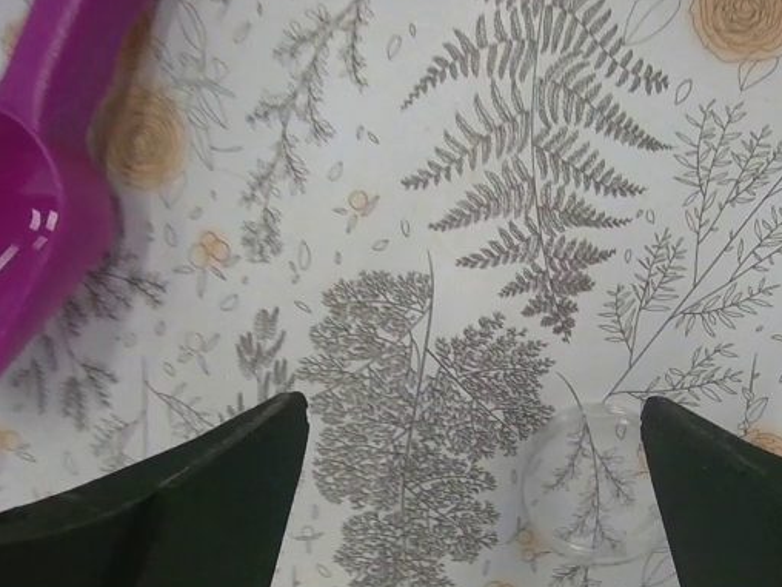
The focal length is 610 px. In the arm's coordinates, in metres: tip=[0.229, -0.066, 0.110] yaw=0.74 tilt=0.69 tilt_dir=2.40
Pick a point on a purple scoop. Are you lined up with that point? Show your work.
Purple scoop: at (57, 224)
Where the gripper would land if lowered straight down: (495, 335)
Gap right in the picture ≈ -0.151 m
Gap up in the picture ≈ 0.044 m
Picture right, in the arm's axes = (cos(yaw), sin(yaw)) = (cos(0.74), sin(0.74)) = (0.738, 0.674)
Picture up, in the arm's axes = (-sin(yaw), cos(yaw)) = (-0.674, 0.738)
Move = gap right · picture right + gap up · picture up = -0.151 · (0.738, 0.674) + 0.044 · (-0.674, 0.738) = (-0.141, -0.069) m
Target = tip + move = (0.229, -0.066) + (-0.141, -0.069) = (0.088, -0.135) m
Distance to move = √((-0.141)² + (-0.069)²) = 0.157 m
Lined up (within 0.02 m)? 0.157 ≥ 0.02, so no
